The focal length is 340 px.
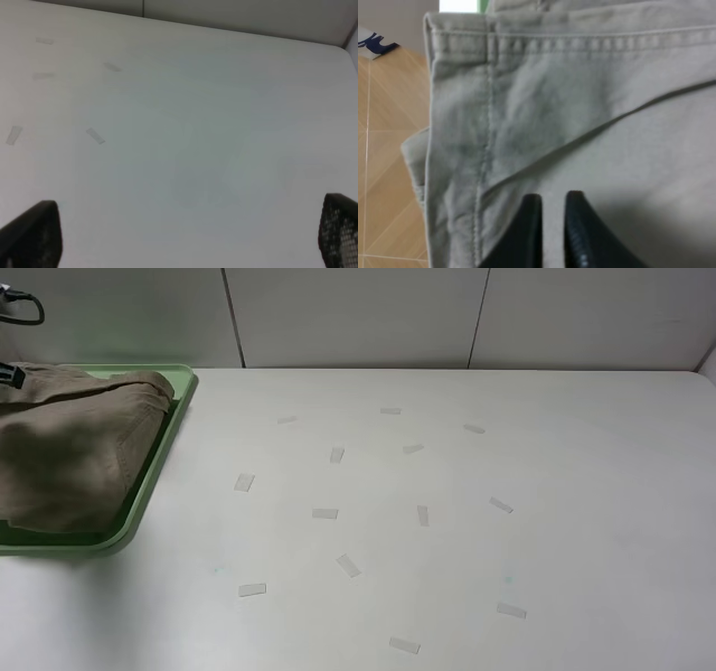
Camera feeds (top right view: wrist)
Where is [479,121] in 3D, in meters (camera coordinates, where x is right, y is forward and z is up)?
(-0.026, 0.151, 0.005)

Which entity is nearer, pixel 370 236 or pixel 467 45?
pixel 467 45

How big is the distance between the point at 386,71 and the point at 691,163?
0.904 metres

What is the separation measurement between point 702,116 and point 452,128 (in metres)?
0.120

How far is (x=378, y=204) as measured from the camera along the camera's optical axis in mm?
890

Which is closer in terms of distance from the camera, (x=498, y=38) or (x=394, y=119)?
(x=498, y=38)

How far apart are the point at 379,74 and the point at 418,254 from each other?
47.9cm

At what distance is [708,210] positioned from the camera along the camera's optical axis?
164 mm

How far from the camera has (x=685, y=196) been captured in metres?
0.166

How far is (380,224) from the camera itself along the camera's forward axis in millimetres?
884

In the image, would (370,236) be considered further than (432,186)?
Yes

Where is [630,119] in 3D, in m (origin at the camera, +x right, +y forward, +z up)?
(0.048, 0.175, 0.007)

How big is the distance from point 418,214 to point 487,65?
0.801 meters

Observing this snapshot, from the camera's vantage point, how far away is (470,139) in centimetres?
15.1

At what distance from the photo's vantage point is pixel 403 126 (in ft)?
2.920

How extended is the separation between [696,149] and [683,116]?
0.058ft

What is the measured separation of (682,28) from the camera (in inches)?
6.66

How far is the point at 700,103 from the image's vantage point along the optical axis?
0.556ft

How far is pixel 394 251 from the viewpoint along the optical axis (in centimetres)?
86.9

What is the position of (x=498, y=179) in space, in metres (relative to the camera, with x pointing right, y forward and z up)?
(-0.018, 0.161, -0.022)

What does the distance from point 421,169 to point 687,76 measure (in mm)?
134
